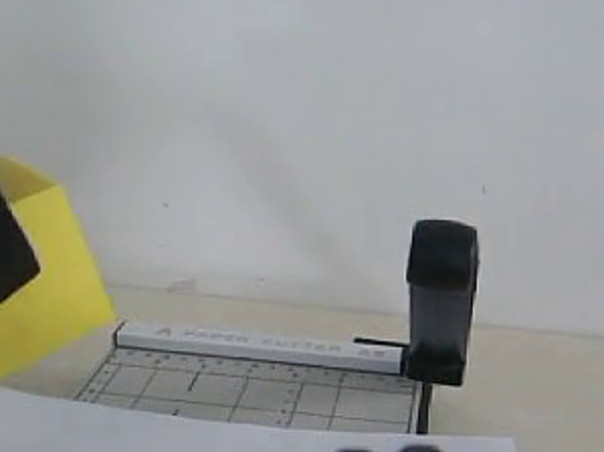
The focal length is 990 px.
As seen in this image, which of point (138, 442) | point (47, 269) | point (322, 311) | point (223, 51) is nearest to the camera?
point (47, 269)

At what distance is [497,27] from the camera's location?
61.0 centimetres

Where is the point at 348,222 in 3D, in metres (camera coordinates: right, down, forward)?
(0.032, -0.002, 0.682)

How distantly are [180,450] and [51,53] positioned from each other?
0.318 meters

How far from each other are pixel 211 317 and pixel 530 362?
22.0 centimetres

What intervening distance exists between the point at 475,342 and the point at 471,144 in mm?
135

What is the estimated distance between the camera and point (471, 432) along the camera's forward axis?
1.842 ft

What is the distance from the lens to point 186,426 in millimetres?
497

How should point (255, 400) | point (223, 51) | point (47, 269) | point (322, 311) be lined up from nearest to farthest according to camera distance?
point (47, 269)
point (255, 400)
point (223, 51)
point (322, 311)

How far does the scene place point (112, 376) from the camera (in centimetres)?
54.5

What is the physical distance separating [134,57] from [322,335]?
221 millimetres

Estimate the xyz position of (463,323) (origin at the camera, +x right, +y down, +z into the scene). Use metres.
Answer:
(0.049, 0.029, 0.296)

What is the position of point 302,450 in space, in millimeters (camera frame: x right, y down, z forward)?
(0, 109, 479)

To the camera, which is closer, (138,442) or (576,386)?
(138,442)

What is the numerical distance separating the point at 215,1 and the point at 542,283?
0.937ft

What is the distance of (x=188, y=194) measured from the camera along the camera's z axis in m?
0.699

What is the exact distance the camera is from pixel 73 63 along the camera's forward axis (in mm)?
679

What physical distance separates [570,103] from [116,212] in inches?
12.68

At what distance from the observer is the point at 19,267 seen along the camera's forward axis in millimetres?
350

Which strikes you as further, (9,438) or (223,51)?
(223,51)

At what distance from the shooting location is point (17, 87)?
2.279ft

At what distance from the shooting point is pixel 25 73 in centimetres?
69.0

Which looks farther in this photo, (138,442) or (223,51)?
(223,51)
